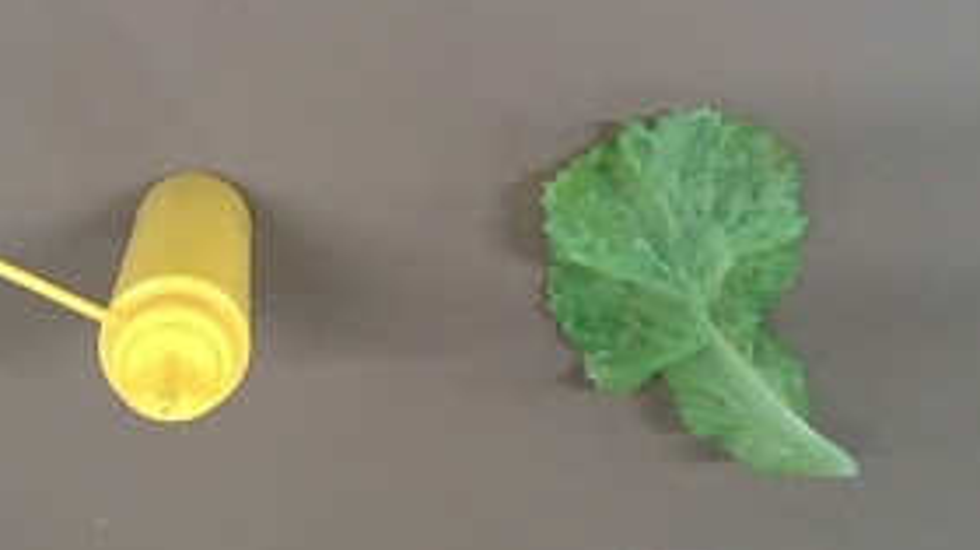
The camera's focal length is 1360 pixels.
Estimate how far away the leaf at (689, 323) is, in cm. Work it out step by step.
Real size ≈ 13.4 cm
Opposite edges: (652, 122), (710, 435)
Size in the image = sqrt((710 - 652)^2 + (435 - 122)^2) = 318 px
Distance from the camera = focal length * real size / size in the image = 1360 * 13.4 / 318 = 57.3 cm
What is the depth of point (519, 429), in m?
0.58
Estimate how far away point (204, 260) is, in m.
0.45
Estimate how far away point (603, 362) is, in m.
0.56
